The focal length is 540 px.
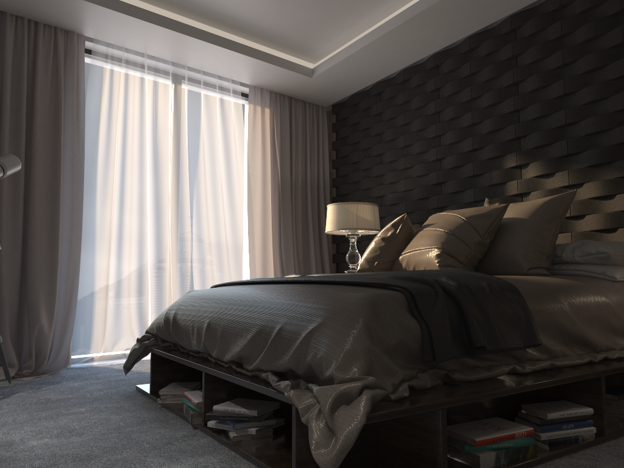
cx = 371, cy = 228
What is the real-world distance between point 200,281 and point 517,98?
9.95 ft

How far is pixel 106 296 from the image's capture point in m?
4.12

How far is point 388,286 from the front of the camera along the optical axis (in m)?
1.82

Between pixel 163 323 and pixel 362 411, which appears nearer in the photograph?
pixel 362 411

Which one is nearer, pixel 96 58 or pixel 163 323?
pixel 163 323

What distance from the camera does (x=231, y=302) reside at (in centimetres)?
226

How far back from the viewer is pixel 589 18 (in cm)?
338

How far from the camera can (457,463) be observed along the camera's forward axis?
66.9 inches

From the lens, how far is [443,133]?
172 inches

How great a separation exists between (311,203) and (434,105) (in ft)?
5.66

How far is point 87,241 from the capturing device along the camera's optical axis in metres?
4.05

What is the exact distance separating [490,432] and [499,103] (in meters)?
2.76

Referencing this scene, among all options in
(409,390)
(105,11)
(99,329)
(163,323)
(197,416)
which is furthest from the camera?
(99,329)

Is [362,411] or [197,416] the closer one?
[362,411]

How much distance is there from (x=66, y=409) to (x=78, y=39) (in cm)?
287

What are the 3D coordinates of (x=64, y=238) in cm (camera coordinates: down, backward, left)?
(7, -385, 220)

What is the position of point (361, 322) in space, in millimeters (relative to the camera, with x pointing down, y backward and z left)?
(276, -1585, 28)

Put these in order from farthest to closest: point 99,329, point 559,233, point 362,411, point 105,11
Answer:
point 99,329 > point 105,11 > point 559,233 > point 362,411

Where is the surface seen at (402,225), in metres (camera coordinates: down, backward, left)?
(-0.02, -3.11, -0.18)

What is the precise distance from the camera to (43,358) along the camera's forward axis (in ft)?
11.7

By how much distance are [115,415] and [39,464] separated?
26.1 inches

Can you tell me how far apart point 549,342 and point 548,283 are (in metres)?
0.32

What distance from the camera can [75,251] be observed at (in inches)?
153
